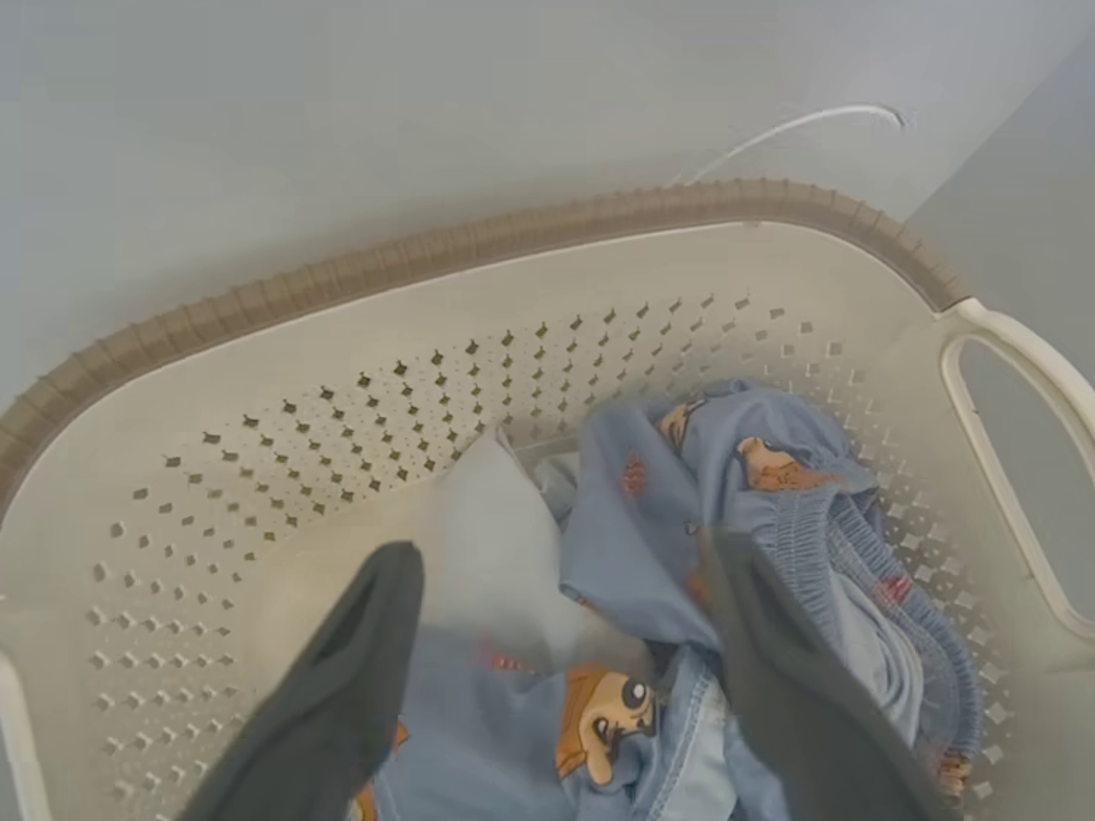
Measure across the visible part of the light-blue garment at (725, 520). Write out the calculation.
Actual size ≈ 13.9 cm
Endpoints: (579, 455), (945, 619)
Size in the image = √((945 − 579)² + (619 − 455)²) = 401 px
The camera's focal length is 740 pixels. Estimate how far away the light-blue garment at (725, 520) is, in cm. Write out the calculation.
Depth = focal length × actual size / size in the image = 740 × 13.9 / 401 = 25.7 cm
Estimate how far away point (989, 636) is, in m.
0.227
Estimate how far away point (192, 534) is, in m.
0.236
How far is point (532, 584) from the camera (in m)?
0.271
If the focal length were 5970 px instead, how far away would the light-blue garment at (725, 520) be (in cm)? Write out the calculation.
Depth = focal length × actual size / size in the image = 5970 × 13.9 / 401 = 206.9 cm
